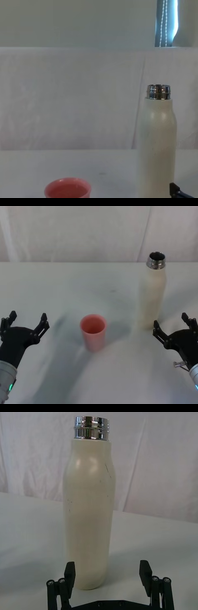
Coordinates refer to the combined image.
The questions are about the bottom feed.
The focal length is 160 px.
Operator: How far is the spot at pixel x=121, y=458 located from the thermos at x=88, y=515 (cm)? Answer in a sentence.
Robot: They're about 39.7 cm apart.
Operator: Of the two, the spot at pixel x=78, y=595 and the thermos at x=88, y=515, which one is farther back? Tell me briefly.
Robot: Farther: the spot at pixel x=78, y=595
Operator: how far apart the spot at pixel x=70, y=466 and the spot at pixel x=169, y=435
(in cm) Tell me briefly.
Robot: Straight line: 41.8 cm.
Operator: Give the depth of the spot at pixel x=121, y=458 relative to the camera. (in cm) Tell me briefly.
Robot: 52.7 cm or so.
